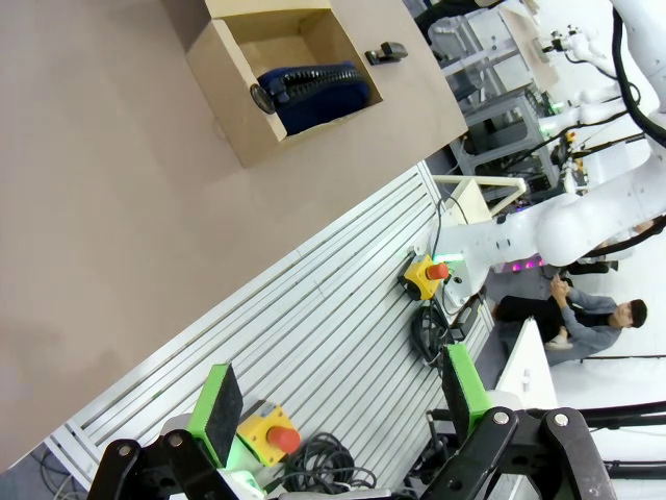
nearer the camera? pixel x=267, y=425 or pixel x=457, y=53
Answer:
pixel x=267, y=425
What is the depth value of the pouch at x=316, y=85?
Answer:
17.8 inches
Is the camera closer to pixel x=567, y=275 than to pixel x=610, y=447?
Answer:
no
